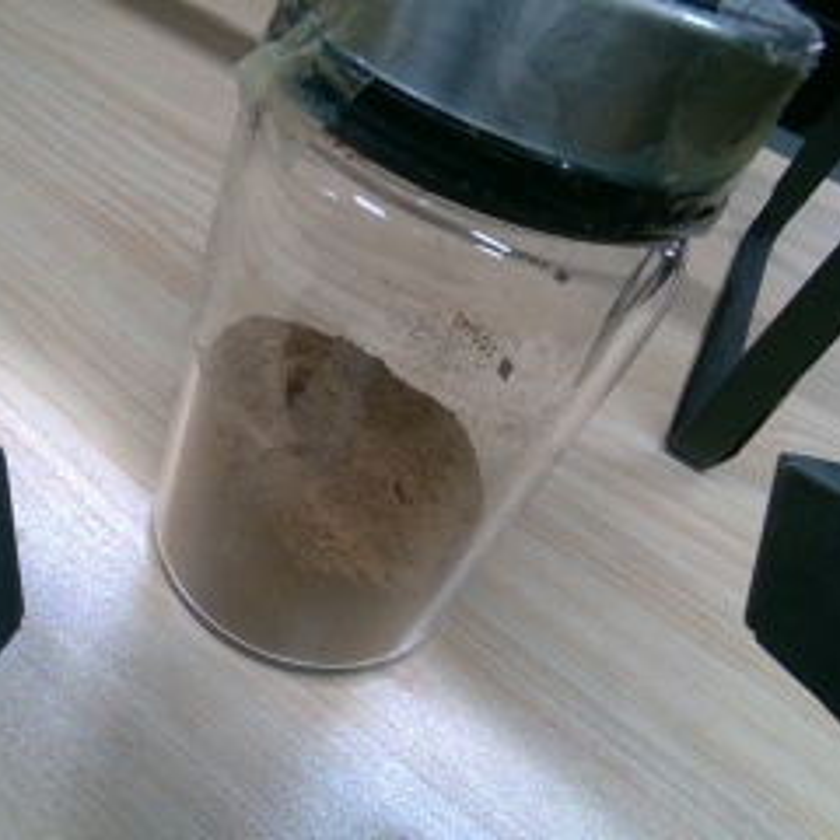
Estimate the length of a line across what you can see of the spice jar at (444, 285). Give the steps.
Real span ≈ 5.3 cm
Opposite edges: (231, 158), (609, 384)
Apparent span = sqrt((609 - 231)^2 + (384 - 158)^2) = 440 px
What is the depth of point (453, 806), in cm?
12.0
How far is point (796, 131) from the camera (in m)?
1.563
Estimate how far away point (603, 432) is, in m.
0.199
